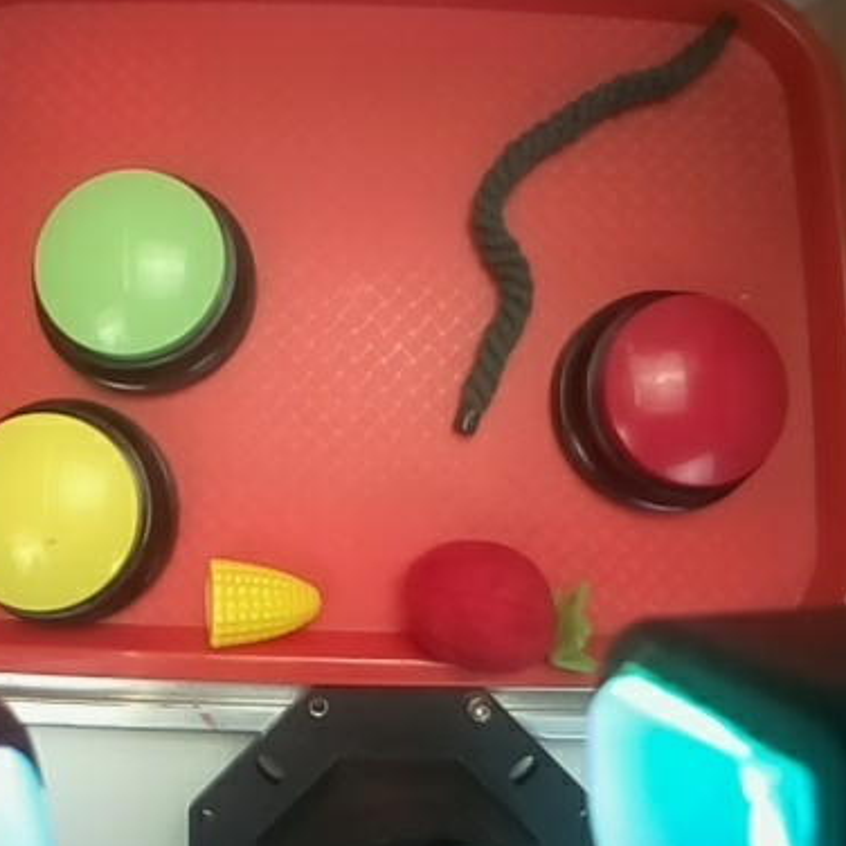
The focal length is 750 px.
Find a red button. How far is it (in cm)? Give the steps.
Position in the image: (691, 388)
Endpoints: (668, 480), (719, 300)
Size in the image = sqrt((719 - 668)^2 + (480 - 300)^2) = 187 px
True size: about 7.0 cm
Depth = focal length * true size / size in the image = 750 * 7.0 / 187 = 28.1 cm
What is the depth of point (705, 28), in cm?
31.0
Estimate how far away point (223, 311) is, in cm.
27.5
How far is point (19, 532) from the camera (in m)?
0.248
